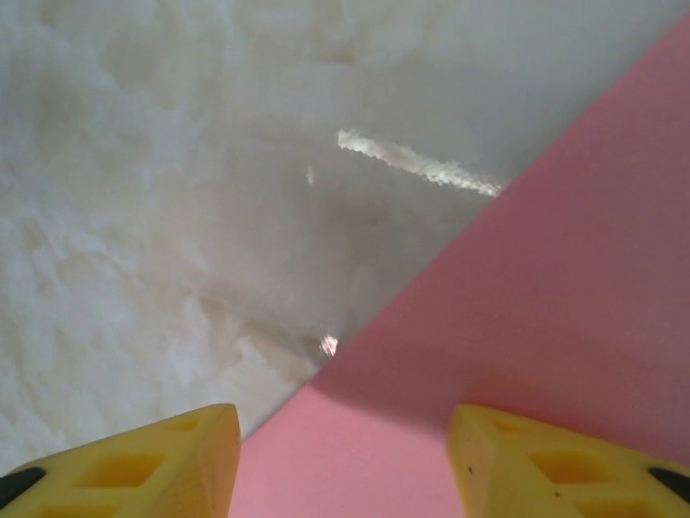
Input: Need the closer of pixel (x=127, y=442) and pixel (x=223, y=174) to the camera.
Output: pixel (x=127, y=442)
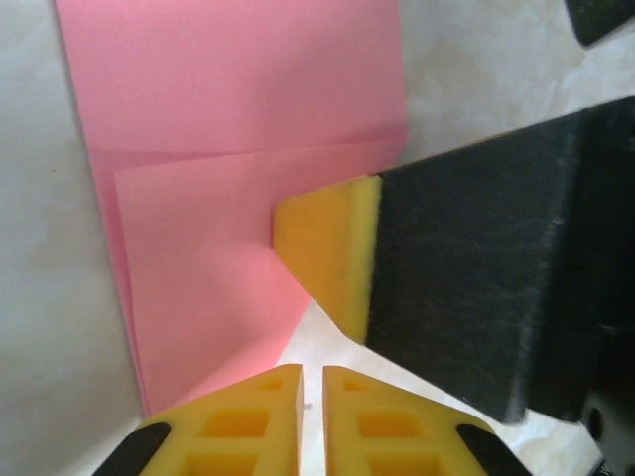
Input: Need the closer of pixel (x=361, y=118) and pixel (x=298, y=375) to the camera.
Output: pixel (x=298, y=375)
